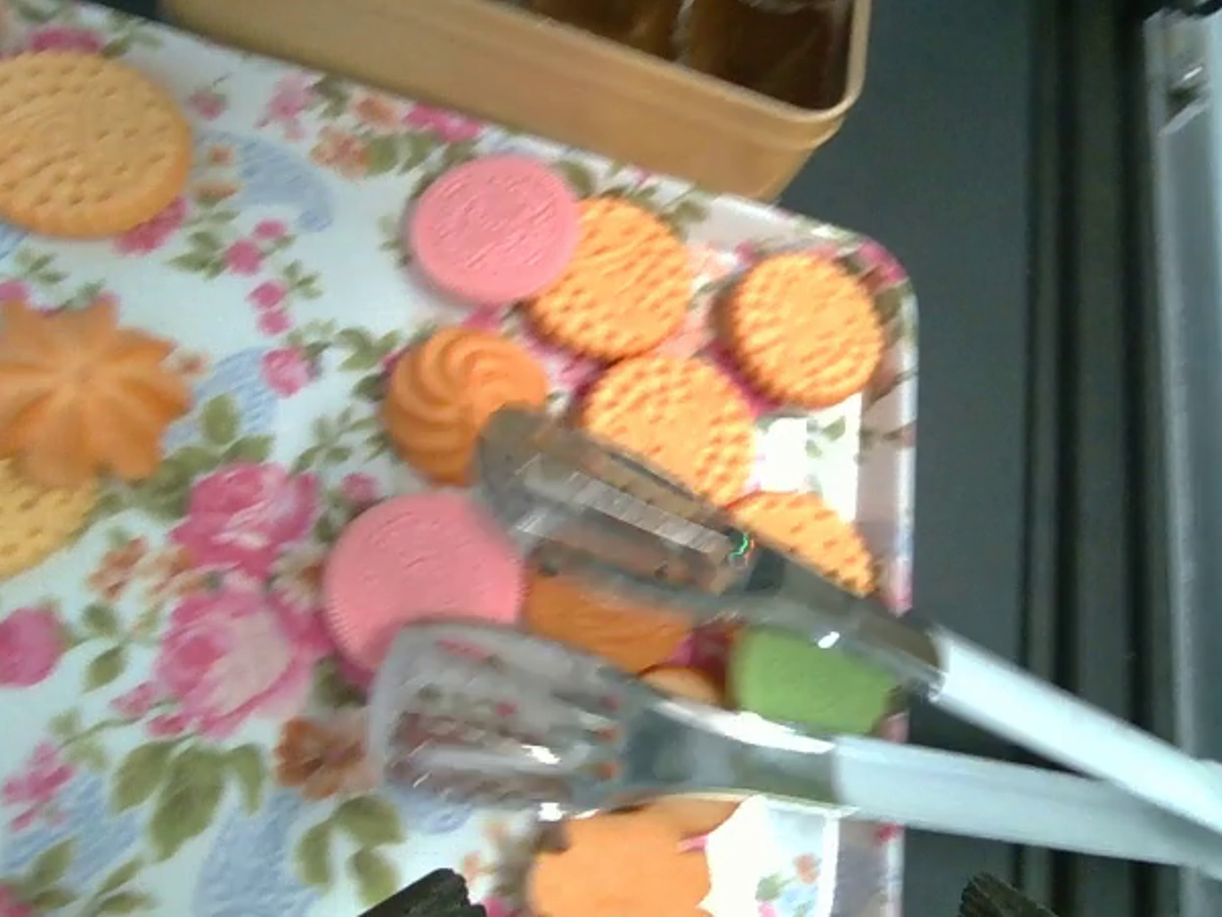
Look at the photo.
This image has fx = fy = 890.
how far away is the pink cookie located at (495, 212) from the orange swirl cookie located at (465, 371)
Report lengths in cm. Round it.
Somewhere around 5 cm.

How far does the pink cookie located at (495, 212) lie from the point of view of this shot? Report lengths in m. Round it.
Approximately 0.23 m.

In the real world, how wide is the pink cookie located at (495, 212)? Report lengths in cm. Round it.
Approximately 4 cm.

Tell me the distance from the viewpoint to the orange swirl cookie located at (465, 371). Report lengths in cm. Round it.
Roughly 22 cm.

